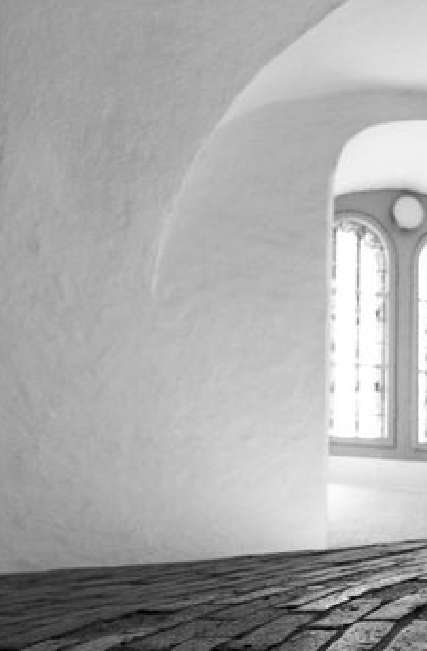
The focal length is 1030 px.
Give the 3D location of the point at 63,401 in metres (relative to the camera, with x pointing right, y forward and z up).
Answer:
(-0.96, 6.73, -0.50)

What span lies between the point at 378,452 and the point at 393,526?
2.48 ft

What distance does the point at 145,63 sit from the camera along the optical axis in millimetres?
6715

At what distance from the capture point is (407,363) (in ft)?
30.1

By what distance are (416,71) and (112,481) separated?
12.9 feet

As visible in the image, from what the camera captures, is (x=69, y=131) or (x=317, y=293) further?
(x=317, y=293)

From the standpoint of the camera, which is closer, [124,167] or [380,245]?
[124,167]

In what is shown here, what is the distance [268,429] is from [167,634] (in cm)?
482

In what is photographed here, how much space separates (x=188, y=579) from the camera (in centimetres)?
422

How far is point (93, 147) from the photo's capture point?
683 centimetres

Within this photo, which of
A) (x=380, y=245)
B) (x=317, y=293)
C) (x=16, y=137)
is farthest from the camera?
(x=380, y=245)

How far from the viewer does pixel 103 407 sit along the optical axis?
272 inches

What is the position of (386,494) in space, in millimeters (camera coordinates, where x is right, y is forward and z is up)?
(1428, 8352, -1391)

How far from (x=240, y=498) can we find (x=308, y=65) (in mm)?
3096

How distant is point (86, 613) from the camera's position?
3213 millimetres

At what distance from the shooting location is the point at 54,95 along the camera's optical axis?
656 centimetres

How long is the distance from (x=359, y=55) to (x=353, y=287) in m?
2.22

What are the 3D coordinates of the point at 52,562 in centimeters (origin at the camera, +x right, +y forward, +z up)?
(-102, 647, -150)

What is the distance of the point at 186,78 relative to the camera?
6916 mm

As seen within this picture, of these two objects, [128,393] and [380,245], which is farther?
[380,245]

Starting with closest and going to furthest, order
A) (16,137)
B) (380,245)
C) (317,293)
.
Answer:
(16,137) → (317,293) → (380,245)

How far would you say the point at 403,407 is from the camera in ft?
29.6

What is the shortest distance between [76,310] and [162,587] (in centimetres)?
321
